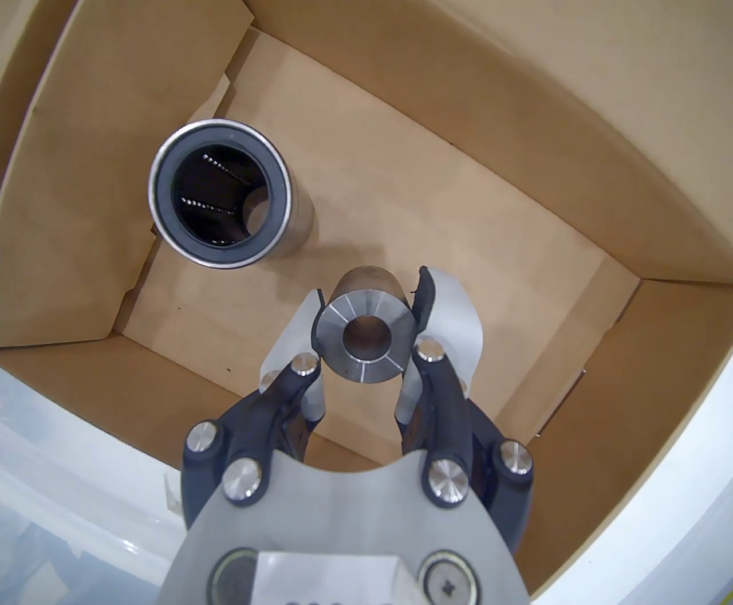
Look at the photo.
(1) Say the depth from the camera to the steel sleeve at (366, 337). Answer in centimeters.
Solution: 10.8 cm.
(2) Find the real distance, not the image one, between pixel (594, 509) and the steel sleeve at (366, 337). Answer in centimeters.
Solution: Roughly 16.2 cm in a straight line.
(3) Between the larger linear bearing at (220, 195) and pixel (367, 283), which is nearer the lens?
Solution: Pixel (367, 283) is nearer the lens.
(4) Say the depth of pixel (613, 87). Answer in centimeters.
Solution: Looks like 8.2 cm.
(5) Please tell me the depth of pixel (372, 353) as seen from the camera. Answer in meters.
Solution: Roughly 0.106 m from the viewpoint.
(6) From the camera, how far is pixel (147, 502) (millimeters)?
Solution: Close to 197 mm.
